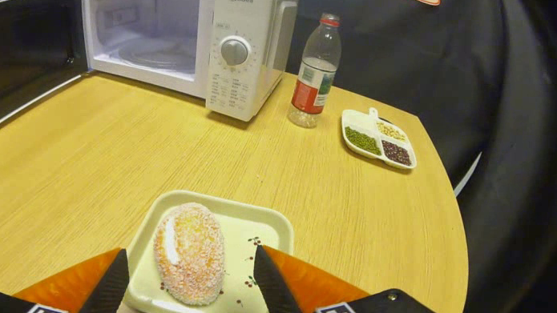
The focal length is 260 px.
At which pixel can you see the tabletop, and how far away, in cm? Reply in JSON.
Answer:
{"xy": [62, 174], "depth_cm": 23.6}

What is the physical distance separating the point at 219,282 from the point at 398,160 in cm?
38.3

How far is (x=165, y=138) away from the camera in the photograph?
1.145 ft

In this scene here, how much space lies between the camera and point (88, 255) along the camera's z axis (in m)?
0.182

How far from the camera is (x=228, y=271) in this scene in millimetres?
218

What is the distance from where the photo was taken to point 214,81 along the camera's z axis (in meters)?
0.367

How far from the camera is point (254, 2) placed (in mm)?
275

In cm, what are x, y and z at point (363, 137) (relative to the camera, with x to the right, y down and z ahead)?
(16.4, -3.8, 46.9)

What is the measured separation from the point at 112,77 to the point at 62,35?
6.42 inches

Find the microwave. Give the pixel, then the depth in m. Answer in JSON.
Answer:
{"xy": [189, 41], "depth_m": 0.473}

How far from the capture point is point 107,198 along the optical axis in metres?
0.240

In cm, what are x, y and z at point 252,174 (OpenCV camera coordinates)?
(-3.5, 2.7, 34.2)

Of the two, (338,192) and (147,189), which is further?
(338,192)

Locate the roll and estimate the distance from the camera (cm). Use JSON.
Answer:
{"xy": [190, 251], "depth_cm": 17.8}

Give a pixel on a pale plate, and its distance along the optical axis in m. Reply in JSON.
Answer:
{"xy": [266, 230], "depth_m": 0.269}

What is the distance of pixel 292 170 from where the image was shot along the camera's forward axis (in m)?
0.369

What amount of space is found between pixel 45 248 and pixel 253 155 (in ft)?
0.993

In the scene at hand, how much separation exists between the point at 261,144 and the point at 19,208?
35.5cm

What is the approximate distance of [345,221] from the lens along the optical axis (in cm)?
31.7

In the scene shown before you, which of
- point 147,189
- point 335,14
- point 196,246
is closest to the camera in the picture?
point 196,246

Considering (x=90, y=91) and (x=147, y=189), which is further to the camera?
(x=90, y=91)
